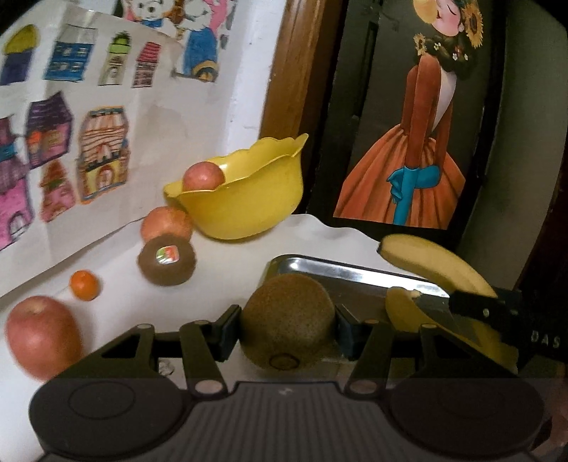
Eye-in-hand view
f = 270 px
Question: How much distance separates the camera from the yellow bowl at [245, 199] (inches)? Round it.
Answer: It's about 12 inches away.

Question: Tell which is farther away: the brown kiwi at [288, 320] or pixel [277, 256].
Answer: Pixel [277, 256] is farther.

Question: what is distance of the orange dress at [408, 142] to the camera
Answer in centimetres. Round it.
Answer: 76 centimetres from the camera.

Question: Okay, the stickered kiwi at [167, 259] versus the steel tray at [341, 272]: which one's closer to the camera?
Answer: The stickered kiwi sits closer.

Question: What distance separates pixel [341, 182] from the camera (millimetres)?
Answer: It's about 775 millimetres away.

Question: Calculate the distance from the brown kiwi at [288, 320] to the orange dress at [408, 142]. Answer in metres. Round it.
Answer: About 0.84 metres.

